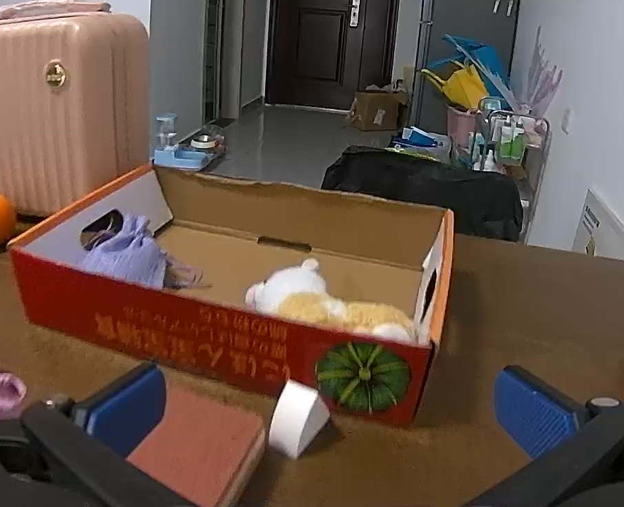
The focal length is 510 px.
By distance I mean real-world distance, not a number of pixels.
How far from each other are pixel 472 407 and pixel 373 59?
179.42 inches

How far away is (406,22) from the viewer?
425.2cm

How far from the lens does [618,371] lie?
37.2 centimetres

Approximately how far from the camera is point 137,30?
0.533 metres

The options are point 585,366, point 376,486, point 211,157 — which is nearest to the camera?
point 376,486

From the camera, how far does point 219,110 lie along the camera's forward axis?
389.7cm

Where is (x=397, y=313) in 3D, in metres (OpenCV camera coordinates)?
(0.058, 0.041, 0.341)

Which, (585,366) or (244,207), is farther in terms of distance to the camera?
(244,207)

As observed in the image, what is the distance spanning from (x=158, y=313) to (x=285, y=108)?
4551 millimetres

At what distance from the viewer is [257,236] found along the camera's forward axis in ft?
1.786

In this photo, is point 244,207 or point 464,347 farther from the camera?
point 244,207

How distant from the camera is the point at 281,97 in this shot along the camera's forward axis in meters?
4.762

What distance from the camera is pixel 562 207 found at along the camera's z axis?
161.0 cm

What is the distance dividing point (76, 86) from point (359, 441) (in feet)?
1.380

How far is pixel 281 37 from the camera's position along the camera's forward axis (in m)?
4.496

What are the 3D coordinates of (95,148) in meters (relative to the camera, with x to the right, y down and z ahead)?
(-0.230, -0.111, 0.504)

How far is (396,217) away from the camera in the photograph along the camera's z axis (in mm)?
491

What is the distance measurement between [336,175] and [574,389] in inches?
38.07

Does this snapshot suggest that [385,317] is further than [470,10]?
No

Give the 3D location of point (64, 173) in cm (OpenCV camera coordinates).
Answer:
(-26.9, -8.5, 50.8)

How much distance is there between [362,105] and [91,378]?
13.259 ft

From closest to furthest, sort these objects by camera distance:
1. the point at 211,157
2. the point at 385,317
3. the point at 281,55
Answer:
the point at 385,317 < the point at 211,157 < the point at 281,55

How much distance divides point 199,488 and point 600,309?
0.421 meters
